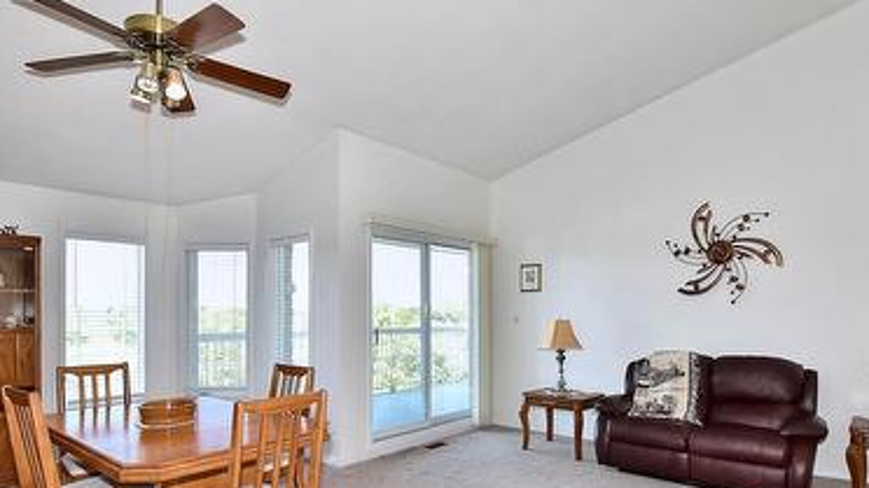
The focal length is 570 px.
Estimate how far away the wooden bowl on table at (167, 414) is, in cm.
275.4
